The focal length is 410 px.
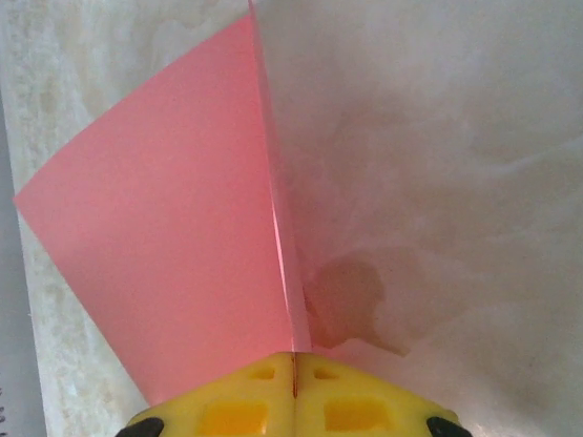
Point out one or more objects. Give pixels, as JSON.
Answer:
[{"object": "narrow pink-red paper dart", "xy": [175, 226]}]

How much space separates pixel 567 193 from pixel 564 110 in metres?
0.015

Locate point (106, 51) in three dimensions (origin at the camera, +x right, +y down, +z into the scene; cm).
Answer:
(-10.8, -9.7, 23.8)

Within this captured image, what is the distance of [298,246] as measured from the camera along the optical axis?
133mm

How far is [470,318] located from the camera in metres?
0.093

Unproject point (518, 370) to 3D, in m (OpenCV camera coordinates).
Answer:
(0.048, 0.032, 0.087)

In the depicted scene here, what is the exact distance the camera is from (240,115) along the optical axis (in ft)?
0.489

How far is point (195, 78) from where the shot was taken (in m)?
0.164

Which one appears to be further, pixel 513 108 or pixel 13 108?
pixel 13 108

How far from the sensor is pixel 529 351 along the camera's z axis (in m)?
0.085

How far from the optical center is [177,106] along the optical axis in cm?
17.4

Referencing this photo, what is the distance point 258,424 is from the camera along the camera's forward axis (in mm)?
70

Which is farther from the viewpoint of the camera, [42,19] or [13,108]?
[13,108]

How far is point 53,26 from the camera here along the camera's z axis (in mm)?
313

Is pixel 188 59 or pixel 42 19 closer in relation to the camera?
pixel 188 59

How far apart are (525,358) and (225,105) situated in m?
0.123

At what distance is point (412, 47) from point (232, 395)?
0.085 metres

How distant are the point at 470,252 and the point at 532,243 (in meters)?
0.013
